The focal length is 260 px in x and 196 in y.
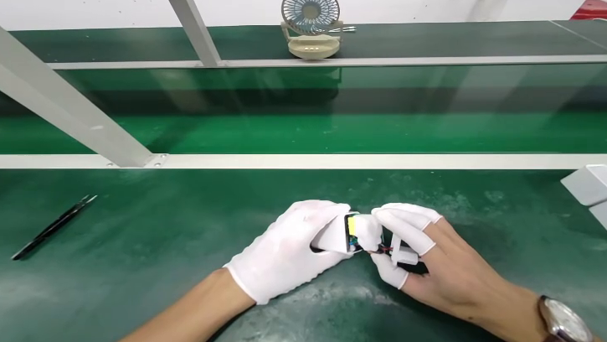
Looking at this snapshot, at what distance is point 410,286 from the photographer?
10.61 inches

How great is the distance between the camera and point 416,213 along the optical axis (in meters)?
0.273

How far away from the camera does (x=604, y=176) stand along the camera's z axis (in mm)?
339

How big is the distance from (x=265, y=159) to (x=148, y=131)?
302 mm

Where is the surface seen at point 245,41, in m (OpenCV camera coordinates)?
(-0.225, -0.667, 0.951)

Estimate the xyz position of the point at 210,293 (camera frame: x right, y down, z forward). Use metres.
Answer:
(-0.088, 0.154, 0.290)

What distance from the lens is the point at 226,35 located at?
0.933 meters

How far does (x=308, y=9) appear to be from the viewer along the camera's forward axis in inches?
23.24

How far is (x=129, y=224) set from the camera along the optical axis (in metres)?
0.418

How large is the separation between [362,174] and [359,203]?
6.8 centimetres

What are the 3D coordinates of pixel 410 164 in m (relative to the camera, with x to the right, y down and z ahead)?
(0.164, -0.014, 0.389)

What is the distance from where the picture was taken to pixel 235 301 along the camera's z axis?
0.286 metres

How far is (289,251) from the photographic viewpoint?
28.5 centimetres

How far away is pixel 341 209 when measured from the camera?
0.320 meters
